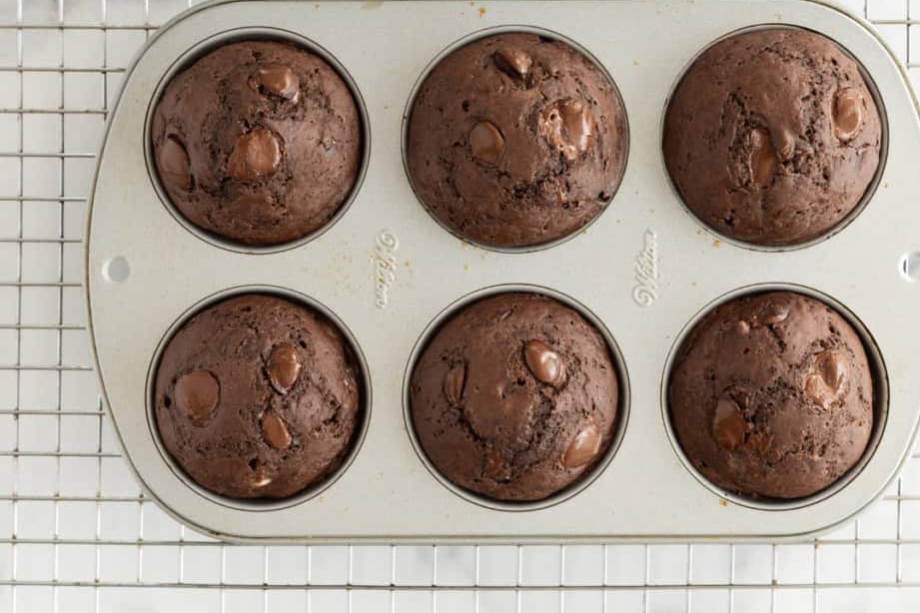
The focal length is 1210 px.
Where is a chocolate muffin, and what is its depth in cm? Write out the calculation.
Position in the image: (516, 141)
Endpoints: (409, 163), (623, 118)
Size in pixels = √((623 - 409)² + (163 - 118)²) = 219 px
Actual size ≈ 6.9 cm
Depth = focal length · actual size / size in pixels = 1210 · 6.9 / 219 = 38.1 cm
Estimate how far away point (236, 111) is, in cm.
37.7
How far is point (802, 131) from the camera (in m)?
0.378
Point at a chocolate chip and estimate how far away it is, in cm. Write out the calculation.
Position in the image: (567, 128)
Endpoints: (554, 103), (582, 153)
Size in pixels = √((582 - 554)² + (153 - 103)²) = 57 px
Actual size ≈ 1.8 cm
Depth = focal length · actual size / size in pixels = 1210 · 1.8 / 57 = 38.2 cm
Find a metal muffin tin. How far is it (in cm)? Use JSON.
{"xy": [582, 268], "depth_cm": 39.5}
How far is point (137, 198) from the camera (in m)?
0.392
